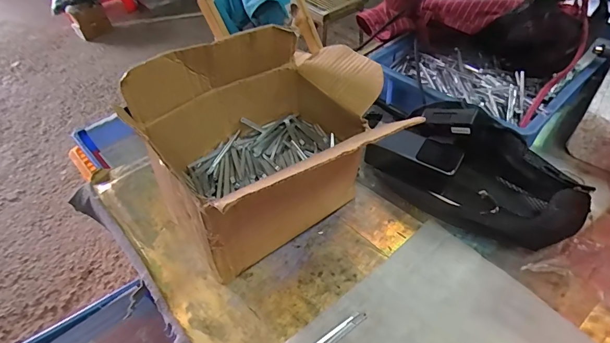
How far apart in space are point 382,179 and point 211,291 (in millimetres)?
279

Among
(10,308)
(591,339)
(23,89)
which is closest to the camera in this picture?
(591,339)

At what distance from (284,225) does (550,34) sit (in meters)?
0.53

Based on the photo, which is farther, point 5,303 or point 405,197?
point 5,303

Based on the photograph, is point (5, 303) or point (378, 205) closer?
point (378, 205)

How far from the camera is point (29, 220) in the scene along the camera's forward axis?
44.20 inches

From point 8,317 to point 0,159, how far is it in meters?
0.51

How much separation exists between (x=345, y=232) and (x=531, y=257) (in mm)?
228

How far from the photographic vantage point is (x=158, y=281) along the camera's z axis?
0.45 m

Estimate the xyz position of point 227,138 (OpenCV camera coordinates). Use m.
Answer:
(-0.104, -0.044, 0.512)

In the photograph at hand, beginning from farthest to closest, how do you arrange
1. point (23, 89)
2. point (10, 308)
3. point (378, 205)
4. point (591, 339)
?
point (23, 89) > point (10, 308) > point (378, 205) > point (591, 339)

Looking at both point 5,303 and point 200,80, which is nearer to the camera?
point 200,80

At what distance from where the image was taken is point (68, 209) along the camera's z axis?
1168 millimetres

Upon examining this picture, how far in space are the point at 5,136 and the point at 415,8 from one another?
1.29 m

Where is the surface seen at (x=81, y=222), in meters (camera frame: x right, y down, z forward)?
(-0.652, 0.150, 1.118)

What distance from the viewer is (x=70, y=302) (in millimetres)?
985

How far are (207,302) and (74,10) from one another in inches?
52.73

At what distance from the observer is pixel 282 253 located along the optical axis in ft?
1.59

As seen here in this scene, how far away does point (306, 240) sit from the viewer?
501 mm

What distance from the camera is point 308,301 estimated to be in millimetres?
442

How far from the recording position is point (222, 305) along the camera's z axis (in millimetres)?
439

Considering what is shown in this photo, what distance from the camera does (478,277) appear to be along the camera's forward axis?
17.80 inches

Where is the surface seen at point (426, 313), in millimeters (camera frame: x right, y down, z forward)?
(134, 157, 423)
